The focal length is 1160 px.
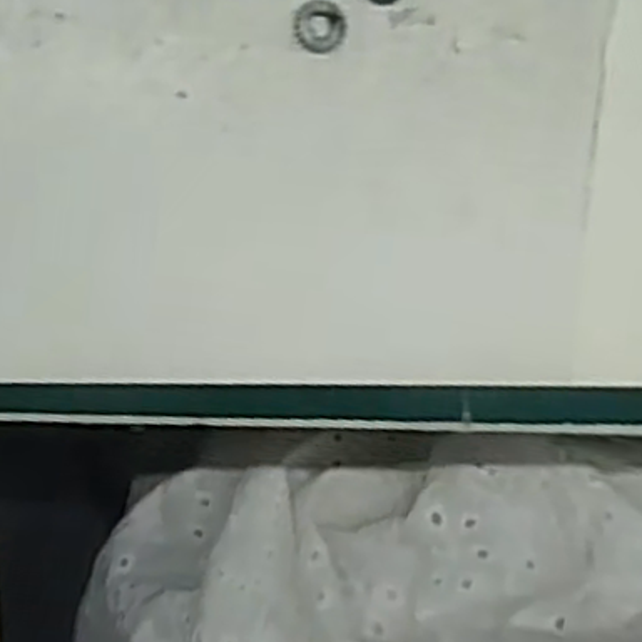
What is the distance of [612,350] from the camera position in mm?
262

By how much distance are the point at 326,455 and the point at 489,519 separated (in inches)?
2.60

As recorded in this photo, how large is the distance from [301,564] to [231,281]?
0.569 ft

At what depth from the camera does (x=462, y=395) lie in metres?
0.259

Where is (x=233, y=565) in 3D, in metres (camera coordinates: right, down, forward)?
(-0.030, 0.084, 0.396)

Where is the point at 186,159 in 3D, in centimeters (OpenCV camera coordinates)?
(-2.8, -3.4, 24.0)

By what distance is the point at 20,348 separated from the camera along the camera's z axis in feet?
0.805

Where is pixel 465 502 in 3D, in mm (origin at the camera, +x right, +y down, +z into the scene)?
(48, 60, 385)

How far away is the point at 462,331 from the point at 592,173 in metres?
0.044

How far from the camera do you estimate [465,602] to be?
39.4cm

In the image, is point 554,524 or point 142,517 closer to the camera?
point 554,524

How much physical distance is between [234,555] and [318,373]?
16.2 centimetres

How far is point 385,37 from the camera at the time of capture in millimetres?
243

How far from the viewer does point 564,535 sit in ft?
1.258

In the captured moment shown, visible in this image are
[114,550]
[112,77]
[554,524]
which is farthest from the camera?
[114,550]

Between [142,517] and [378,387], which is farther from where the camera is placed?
[142,517]

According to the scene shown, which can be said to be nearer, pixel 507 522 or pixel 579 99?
pixel 579 99

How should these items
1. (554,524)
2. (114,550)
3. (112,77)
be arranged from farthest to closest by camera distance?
1. (114,550)
2. (554,524)
3. (112,77)

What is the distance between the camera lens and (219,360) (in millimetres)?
250

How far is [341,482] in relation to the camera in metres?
0.403

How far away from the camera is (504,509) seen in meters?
0.389

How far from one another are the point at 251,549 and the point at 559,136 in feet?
0.665
